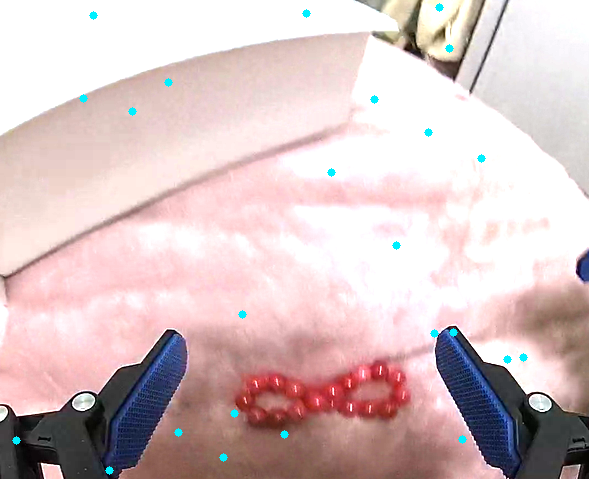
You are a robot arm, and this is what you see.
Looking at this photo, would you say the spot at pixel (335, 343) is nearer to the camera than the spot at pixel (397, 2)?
yes

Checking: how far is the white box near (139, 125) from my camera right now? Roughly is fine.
~6 inches

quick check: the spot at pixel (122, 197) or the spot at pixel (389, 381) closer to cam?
the spot at pixel (389, 381)

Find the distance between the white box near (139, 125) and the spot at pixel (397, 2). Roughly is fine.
~61 inches

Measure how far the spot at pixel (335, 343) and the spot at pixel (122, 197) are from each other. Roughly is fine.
~6 inches

